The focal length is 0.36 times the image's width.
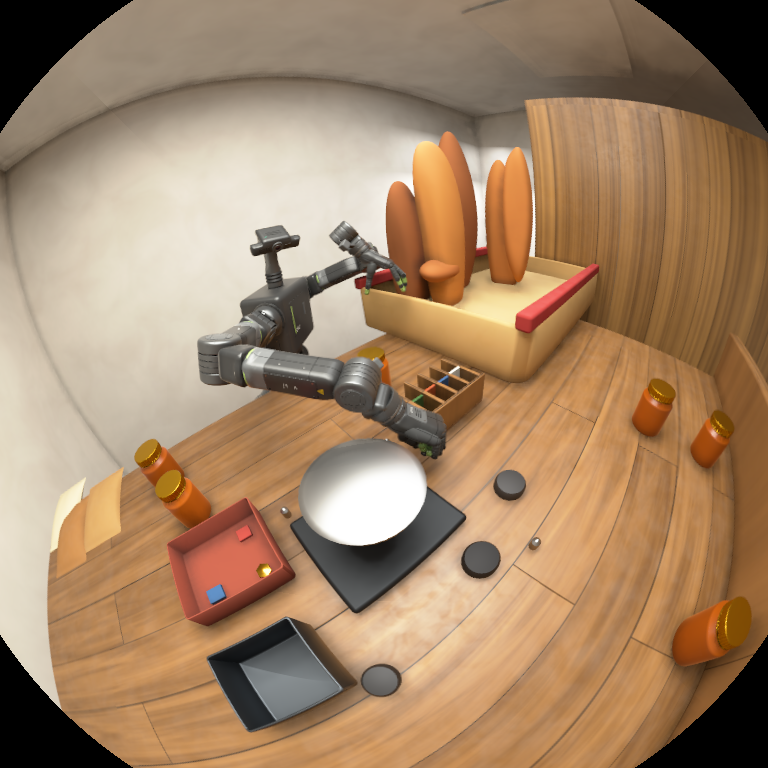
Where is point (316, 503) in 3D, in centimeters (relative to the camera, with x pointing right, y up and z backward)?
(-9.4, -16.6, -35.1)

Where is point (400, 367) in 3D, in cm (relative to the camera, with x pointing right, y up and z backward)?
(5.4, 5.4, -90.1)

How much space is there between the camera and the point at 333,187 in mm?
1721

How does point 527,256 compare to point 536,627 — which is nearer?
point 536,627

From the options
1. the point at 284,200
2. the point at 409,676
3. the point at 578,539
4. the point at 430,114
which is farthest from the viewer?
the point at 430,114

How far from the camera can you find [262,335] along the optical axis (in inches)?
28.50

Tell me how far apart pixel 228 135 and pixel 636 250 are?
2580 millimetres

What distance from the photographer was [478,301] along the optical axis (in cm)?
109.0

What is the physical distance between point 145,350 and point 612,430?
2303 mm

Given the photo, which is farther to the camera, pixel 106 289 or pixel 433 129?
pixel 433 129

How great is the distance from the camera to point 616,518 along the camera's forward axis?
360 millimetres

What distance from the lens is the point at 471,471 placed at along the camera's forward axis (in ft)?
1.759

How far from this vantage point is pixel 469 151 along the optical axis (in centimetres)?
236.6

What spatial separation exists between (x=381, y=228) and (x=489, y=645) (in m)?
2.581

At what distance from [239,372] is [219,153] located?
178.5cm

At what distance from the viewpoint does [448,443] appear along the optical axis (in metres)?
0.610

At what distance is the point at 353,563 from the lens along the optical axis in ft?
1.280

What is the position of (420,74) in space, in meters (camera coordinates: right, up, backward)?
(0.299, 2.537, -1.214)

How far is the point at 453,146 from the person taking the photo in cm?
85.8

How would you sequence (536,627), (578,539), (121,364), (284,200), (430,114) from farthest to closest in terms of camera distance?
(430,114) → (284,200) → (121,364) → (578,539) → (536,627)

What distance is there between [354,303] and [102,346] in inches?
78.83

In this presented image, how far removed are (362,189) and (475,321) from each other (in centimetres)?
185.6

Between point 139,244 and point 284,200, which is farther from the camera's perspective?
point 284,200
